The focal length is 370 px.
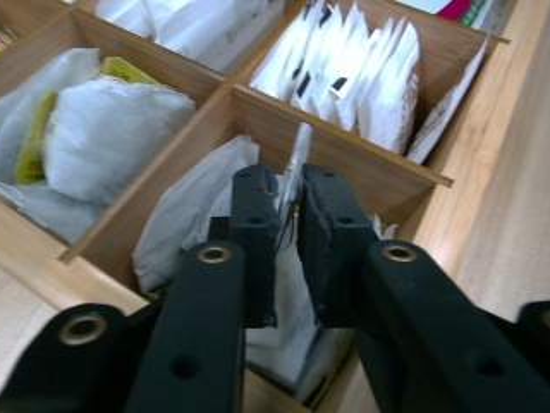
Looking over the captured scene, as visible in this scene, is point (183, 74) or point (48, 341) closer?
point (48, 341)

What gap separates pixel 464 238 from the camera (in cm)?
9.5

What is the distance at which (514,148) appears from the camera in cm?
21.0

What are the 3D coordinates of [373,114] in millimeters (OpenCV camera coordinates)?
(32, -30, 124)

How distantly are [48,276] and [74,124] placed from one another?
53mm

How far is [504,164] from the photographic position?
20.4cm

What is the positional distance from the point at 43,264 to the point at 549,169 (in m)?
0.23

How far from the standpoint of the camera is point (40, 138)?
4.56 inches

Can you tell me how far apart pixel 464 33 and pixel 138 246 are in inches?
5.32

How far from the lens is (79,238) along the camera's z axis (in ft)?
0.29

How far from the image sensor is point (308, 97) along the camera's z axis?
0.12m

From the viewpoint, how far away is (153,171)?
4.05 inches

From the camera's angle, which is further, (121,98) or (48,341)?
(121,98)

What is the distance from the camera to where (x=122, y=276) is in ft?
0.34

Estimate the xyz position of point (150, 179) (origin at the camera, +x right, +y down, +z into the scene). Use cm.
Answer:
(-3.5, -0.7, 10.3)

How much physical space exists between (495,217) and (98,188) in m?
0.18

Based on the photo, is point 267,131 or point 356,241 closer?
point 356,241

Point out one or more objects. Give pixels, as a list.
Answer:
- tea bag (294, 162)
